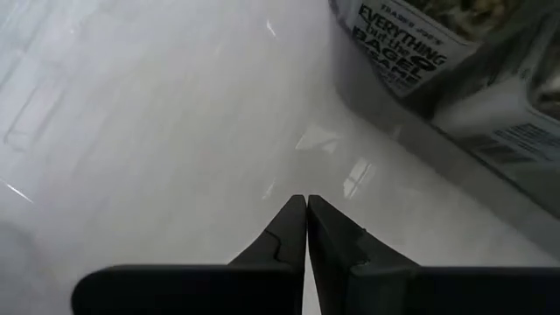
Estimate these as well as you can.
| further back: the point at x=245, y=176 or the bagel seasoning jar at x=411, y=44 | The point at x=245, y=176 |
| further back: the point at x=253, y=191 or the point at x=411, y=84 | The point at x=253, y=191 |
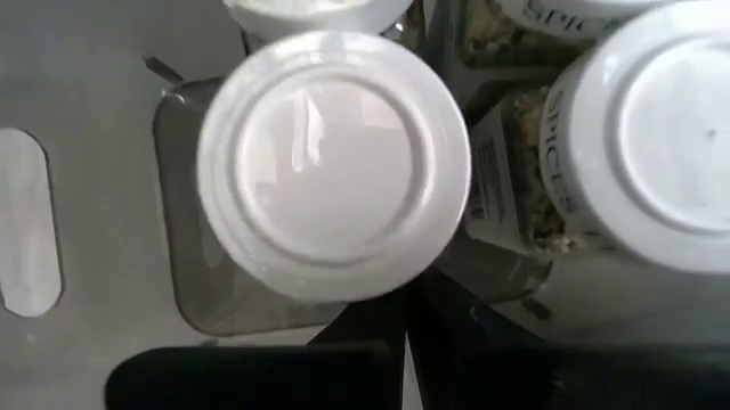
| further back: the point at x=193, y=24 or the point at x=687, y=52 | The point at x=193, y=24 |
